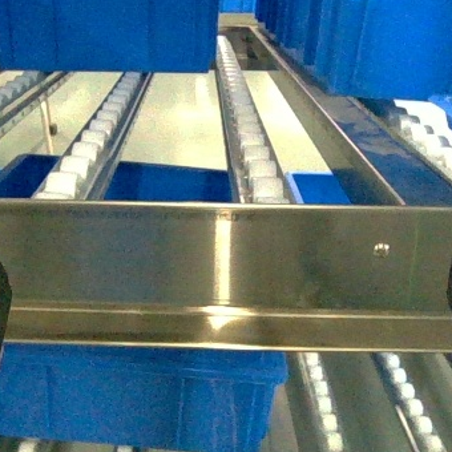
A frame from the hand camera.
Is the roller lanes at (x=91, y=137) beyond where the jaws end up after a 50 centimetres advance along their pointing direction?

No

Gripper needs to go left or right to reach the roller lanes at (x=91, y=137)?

Left

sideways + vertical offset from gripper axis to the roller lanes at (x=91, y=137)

Left by 10.1 centimetres and down by 17.1 centimetres

